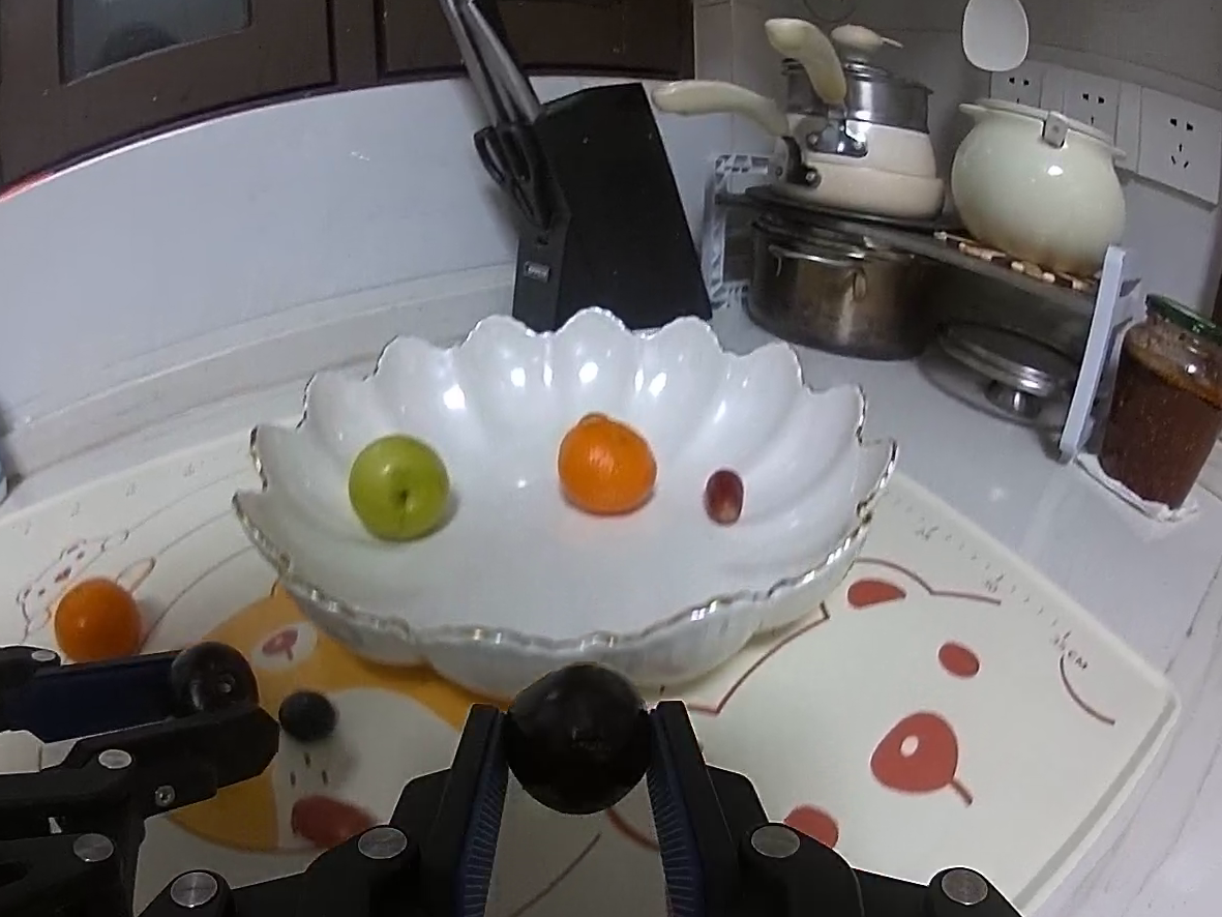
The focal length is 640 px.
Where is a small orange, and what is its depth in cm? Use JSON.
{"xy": [608, 470], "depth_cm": 29.4}
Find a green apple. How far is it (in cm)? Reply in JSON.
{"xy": [396, 479], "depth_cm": 27.8}
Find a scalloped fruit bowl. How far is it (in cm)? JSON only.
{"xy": [523, 586], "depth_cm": 27.7}
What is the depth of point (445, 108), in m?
0.451
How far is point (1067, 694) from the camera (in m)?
0.214
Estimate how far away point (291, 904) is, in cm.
6.9
